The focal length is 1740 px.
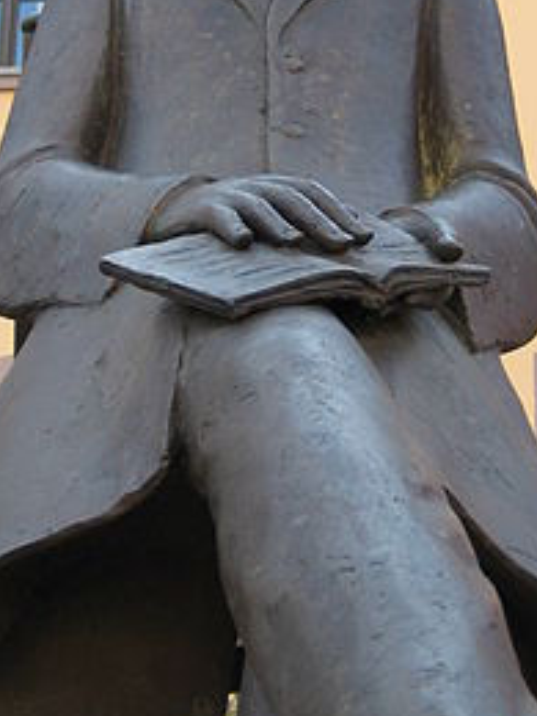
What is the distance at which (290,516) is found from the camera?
5.15 feet

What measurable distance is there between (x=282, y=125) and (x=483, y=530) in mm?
756

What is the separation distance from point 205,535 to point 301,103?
0.63 meters

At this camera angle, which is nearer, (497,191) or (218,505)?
(218,505)

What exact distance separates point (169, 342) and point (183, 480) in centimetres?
15

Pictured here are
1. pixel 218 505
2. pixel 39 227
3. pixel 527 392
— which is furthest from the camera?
pixel 527 392

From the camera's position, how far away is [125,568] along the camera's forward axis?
2147 millimetres

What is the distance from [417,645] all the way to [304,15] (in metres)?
1.21

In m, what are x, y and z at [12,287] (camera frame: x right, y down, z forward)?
(-0.32, -0.09, 2.19)

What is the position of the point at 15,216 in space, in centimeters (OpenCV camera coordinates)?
(-32, -18, 220)

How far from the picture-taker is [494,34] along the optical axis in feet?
8.20

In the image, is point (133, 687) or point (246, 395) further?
point (133, 687)

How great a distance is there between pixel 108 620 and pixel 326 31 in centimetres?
86

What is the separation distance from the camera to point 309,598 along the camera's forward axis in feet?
4.94

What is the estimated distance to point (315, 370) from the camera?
1697mm

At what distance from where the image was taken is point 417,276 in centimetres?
189

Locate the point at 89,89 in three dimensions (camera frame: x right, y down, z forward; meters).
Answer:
(-0.25, -0.37, 2.38)

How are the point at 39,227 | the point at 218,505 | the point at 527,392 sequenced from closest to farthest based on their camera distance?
the point at 218,505
the point at 39,227
the point at 527,392

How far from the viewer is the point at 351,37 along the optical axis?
241 cm

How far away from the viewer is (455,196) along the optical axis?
2226mm

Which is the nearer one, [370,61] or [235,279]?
[235,279]

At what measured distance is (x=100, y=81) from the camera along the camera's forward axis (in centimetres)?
240

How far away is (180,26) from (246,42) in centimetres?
11
